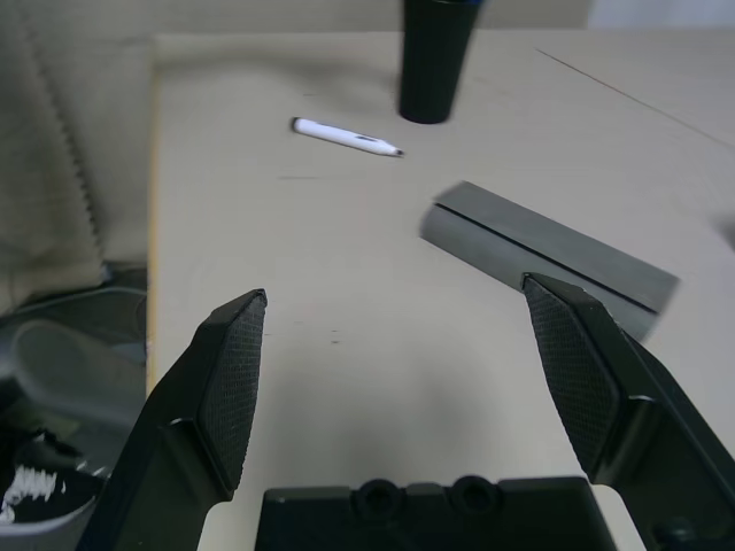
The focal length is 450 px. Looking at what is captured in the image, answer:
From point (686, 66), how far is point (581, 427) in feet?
2.801

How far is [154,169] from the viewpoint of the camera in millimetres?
373

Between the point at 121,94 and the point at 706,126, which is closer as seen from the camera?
the point at 706,126

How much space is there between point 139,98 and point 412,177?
890 millimetres

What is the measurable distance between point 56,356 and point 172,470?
0.362 meters

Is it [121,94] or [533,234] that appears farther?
[121,94]

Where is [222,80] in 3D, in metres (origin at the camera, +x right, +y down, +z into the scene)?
(-0.162, -0.226, 0.520)

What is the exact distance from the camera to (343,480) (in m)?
0.197

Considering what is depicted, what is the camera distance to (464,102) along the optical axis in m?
0.531

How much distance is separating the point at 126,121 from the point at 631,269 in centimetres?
110.3

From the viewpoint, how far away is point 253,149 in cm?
40.9

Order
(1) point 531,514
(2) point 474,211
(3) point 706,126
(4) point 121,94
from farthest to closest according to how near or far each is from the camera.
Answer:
(4) point 121,94
(3) point 706,126
(2) point 474,211
(1) point 531,514

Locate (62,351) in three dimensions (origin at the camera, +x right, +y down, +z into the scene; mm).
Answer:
(-249, 63, 372)

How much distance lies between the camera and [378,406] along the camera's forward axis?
22.6cm

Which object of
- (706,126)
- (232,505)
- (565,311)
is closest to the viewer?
(565,311)

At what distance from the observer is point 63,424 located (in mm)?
352

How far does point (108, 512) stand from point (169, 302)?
0.711 feet

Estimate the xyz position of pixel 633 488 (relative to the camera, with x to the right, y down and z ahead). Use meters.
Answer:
(0.051, 0.040, 0.085)

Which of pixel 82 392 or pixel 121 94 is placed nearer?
pixel 82 392

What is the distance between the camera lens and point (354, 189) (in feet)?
1.223

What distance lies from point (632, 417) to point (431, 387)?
162 mm

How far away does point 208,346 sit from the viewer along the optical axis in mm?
97

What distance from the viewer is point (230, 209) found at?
340 mm
